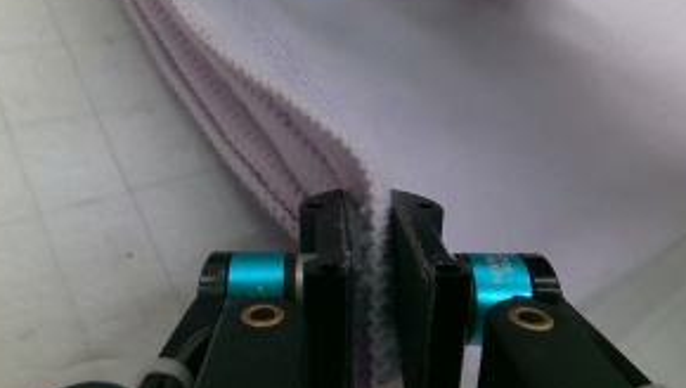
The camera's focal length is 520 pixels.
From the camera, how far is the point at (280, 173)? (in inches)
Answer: 4.3
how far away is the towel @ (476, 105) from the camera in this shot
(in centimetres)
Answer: 18.2
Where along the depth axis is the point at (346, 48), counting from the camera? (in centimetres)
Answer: 16.6
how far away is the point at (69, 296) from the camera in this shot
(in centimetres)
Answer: 10.2
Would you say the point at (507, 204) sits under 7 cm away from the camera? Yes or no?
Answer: No
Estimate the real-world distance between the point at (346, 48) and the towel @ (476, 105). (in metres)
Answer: 0.050
